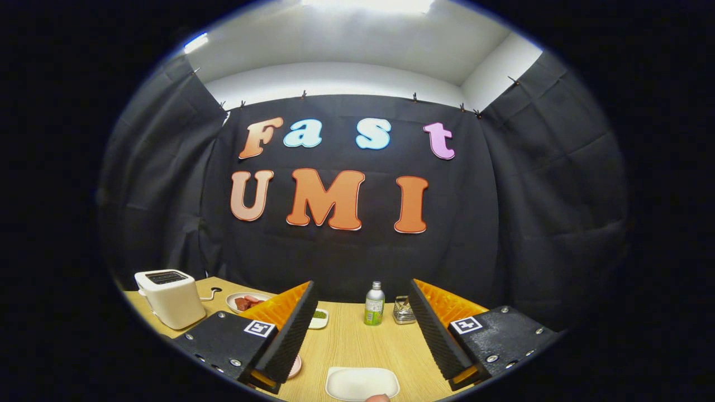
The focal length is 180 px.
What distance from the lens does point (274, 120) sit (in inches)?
38.85

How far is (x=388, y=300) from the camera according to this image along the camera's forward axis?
0.79 meters

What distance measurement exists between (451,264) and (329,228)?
65.5 cm

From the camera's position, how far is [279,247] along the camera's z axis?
837mm

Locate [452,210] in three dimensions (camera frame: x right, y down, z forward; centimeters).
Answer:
(47.1, 1.2, 89.1)

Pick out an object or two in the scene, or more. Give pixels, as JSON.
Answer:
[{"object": "wooden table", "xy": [357, 346]}]

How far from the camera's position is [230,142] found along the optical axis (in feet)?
3.17

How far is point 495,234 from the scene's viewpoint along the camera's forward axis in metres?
0.86

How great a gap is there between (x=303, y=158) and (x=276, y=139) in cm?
26.4

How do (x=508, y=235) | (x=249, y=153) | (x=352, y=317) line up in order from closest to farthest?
1. (x=352, y=317)
2. (x=508, y=235)
3. (x=249, y=153)

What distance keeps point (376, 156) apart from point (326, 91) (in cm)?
79.5

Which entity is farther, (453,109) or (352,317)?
(453,109)

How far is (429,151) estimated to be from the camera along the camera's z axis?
3.131 feet

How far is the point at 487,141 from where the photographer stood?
99.1 centimetres

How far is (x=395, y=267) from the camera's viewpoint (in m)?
0.82

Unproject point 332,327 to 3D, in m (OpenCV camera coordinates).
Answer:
(-0.098, 0.441, 0.466)

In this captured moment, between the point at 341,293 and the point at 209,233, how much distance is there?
3.009 ft

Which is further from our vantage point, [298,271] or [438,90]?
[438,90]
